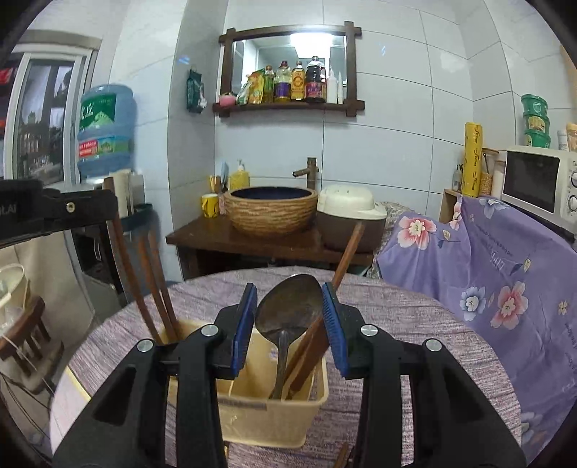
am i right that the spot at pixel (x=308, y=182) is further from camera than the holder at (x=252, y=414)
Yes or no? Yes.
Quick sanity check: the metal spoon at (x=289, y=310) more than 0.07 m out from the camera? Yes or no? Yes.
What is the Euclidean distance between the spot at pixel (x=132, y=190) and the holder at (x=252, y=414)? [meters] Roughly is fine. About 0.96 m.
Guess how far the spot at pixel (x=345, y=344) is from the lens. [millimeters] About 73 mm.
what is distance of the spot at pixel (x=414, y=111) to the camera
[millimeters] About 888 mm.
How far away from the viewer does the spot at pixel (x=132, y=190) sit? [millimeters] About 763 mm.
